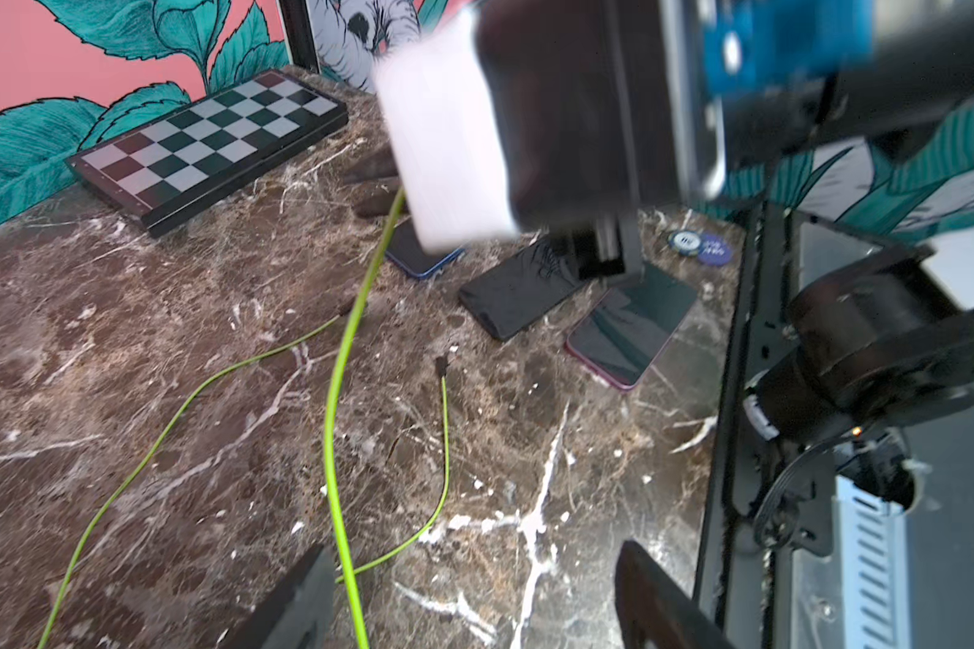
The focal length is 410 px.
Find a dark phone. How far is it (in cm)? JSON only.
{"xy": [618, 340], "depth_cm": 38.8}
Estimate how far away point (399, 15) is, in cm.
60.7
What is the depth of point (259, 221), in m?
0.454
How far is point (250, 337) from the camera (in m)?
0.369
